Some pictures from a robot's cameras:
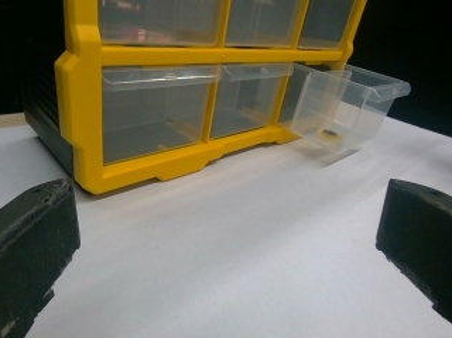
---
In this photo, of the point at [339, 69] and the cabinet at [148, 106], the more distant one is the point at [339, 69].
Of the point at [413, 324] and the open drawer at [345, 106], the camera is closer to the point at [413, 324].
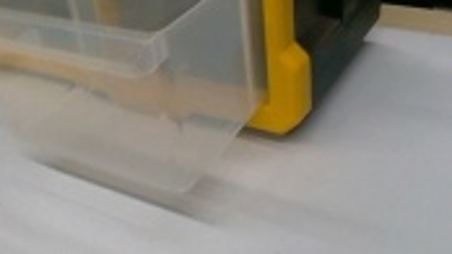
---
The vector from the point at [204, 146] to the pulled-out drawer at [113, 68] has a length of 65 millimeters.
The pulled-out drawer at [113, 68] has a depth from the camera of 209 millimeters.
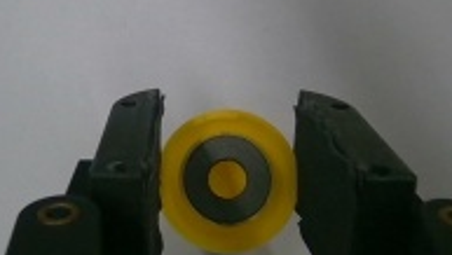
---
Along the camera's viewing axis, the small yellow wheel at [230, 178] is 87 millimeters out.
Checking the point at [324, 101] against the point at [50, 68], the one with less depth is the point at [324, 101].
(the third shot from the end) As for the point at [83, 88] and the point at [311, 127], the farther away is the point at [311, 127].
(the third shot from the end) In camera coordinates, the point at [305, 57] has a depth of 380 millimeters.
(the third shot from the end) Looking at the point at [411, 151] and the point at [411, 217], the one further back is the point at [411, 151].
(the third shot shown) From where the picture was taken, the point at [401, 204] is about 72 millimeters away.
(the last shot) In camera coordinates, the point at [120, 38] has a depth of 148 millimeters.
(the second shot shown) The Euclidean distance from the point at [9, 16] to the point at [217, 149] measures 111 millimeters.
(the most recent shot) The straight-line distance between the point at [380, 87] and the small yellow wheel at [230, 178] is 76 millimeters.
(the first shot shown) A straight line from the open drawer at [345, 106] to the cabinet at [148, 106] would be 216 millimeters long.
